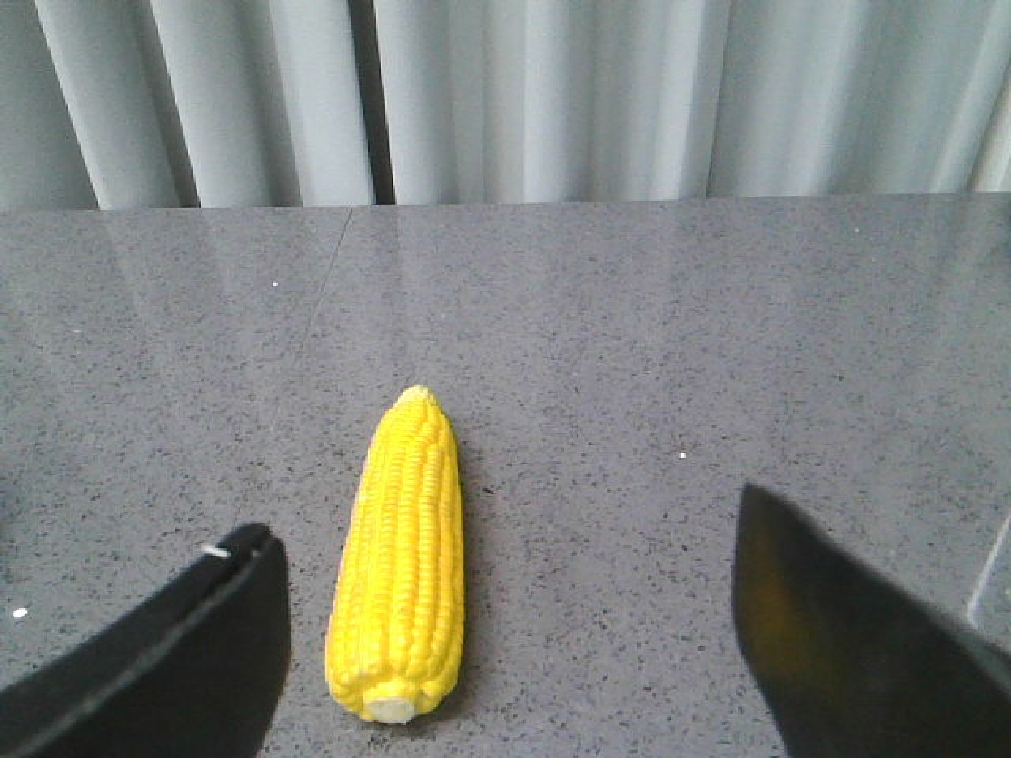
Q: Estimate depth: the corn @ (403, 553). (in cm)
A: 30.3 centimetres.
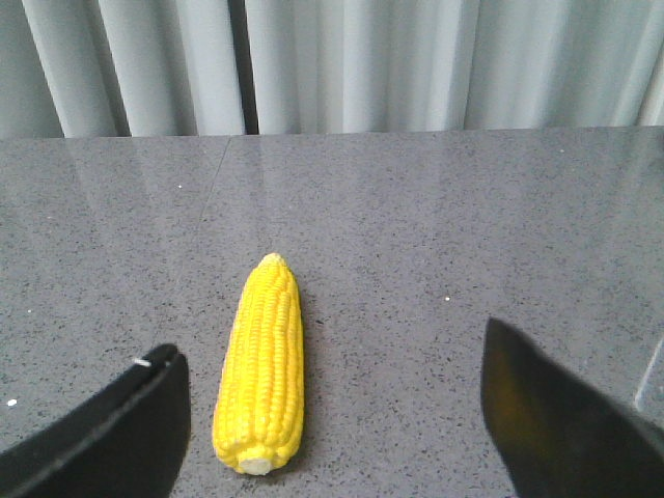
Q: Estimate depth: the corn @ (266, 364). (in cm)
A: 30.2 centimetres.
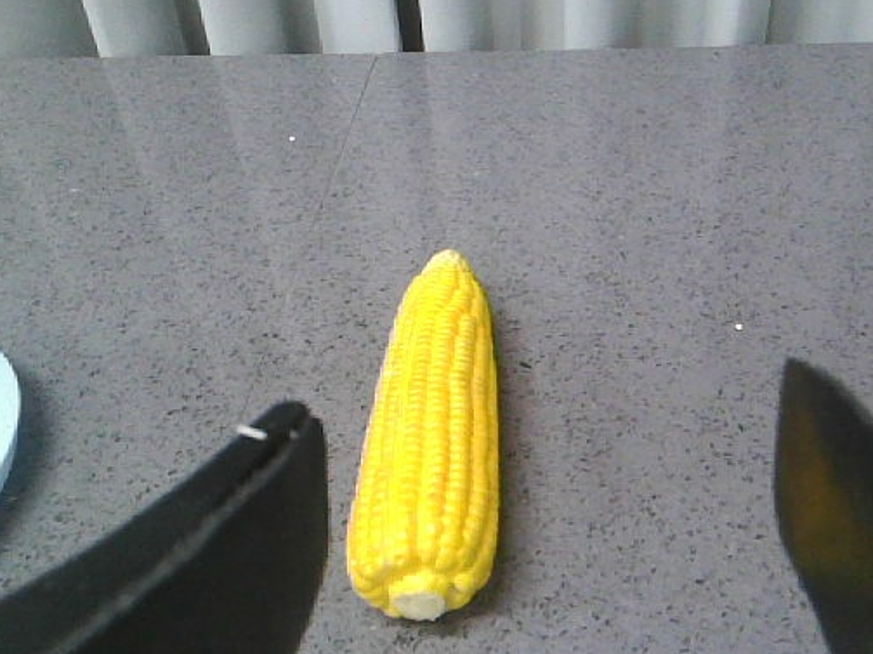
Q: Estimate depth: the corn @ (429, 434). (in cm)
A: 30.4 centimetres.
